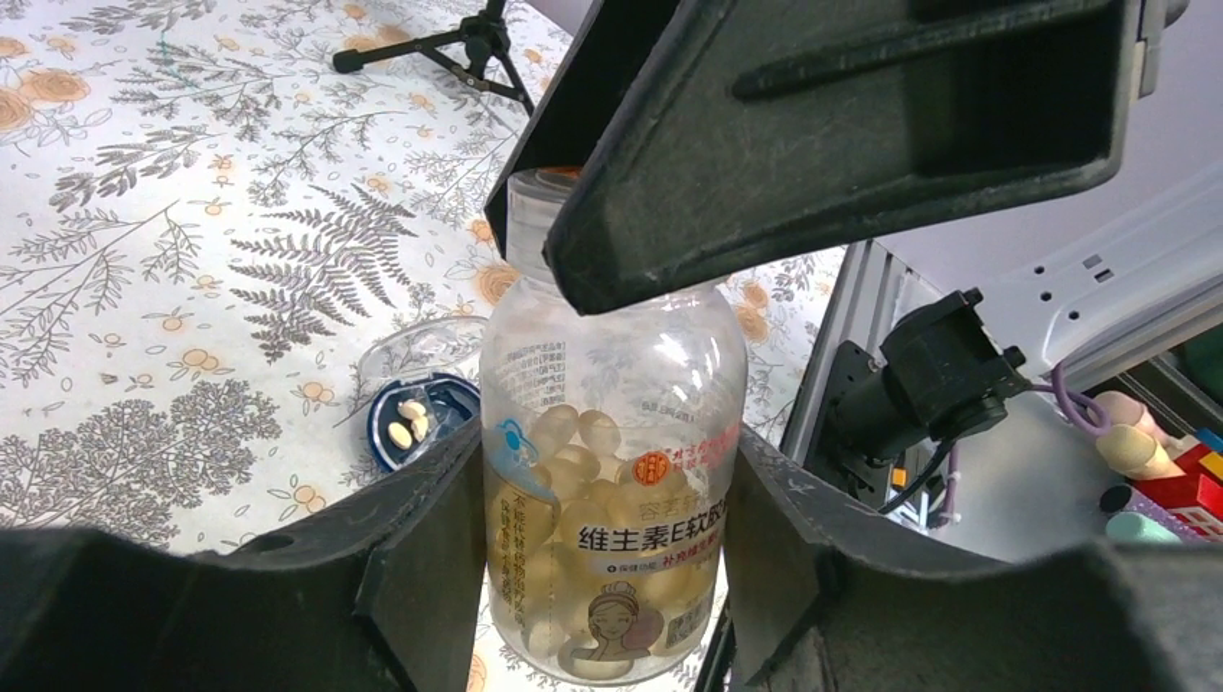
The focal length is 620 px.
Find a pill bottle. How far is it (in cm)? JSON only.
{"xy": [613, 388], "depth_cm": 10.0}
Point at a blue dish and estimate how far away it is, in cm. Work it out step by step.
Pixel: (447, 395)
Edges: (370, 443), (461, 379)
Span in the image = sqrt((461 - 370)^2 + (443 - 379)^2) = 111 px
Actual span ≈ 6.4 cm
Distance from the camera = focal length * actual span / span in the image = 620 * 6.4 / 111 = 35.7 cm
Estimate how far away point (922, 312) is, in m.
0.429
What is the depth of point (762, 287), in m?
0.587
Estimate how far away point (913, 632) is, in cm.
5.2
